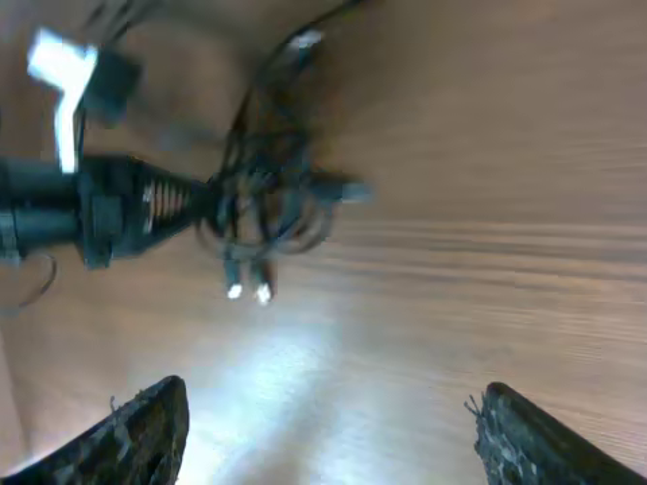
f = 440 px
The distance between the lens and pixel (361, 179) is 29.7 centimeters.
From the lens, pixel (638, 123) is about 19.8 centimeters away.
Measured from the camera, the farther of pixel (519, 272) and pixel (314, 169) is pixel (314, 169).
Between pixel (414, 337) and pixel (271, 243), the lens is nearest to pixel (414, 337).
